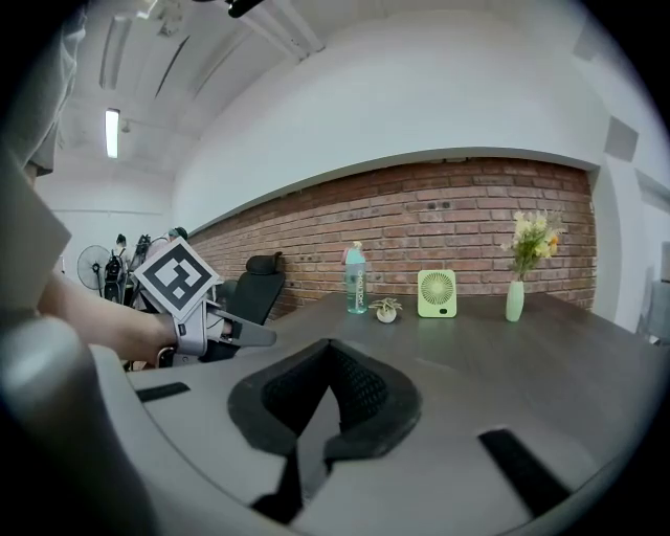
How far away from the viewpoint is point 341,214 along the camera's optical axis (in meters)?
0.894

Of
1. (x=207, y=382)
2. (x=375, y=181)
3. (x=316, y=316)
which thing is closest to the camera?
(x=207, y=382)

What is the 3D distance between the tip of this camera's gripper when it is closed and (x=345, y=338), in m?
0.343

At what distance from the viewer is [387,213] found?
77.9 centimetres

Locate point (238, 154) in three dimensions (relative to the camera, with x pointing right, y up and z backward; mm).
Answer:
(-871, 992, -1123)

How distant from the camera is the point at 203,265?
0.143 m

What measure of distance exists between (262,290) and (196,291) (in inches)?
34.10

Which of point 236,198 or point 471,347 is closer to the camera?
point 471,347

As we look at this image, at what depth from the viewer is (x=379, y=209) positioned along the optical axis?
0.796 metres

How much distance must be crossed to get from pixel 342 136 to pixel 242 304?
117.8 centimetres

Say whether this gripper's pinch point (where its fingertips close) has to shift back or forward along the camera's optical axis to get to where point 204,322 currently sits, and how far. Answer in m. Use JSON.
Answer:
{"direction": "forward", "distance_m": 0.023}

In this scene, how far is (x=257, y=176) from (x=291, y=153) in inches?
13.44

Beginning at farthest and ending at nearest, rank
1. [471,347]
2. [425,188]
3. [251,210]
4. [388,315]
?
[251,210]
[425,188]
[388,315]
[471,347]

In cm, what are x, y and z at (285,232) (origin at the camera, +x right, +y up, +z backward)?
(-35.5, 22.6, -109.4)

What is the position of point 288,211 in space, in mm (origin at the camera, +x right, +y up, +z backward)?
(-330, 373, -1069)

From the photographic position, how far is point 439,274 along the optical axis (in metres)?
0.495

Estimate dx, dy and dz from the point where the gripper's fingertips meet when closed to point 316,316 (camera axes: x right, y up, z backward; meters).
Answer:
(-0.062, -0.146, -0.473)

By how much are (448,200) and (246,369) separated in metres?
0.981

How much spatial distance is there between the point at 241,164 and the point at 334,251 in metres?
1.121

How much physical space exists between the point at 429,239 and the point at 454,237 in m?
0.124

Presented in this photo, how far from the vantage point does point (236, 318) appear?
17.2cm

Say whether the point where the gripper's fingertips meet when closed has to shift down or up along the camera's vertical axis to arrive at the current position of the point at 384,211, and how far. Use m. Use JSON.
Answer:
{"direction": "up", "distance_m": 0.328}

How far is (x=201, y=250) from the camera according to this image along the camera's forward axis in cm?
185.3

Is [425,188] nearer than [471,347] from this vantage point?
No

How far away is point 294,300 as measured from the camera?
1096 millimetres

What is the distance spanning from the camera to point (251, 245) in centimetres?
127.8

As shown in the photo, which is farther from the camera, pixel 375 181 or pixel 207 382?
pixel 375 181
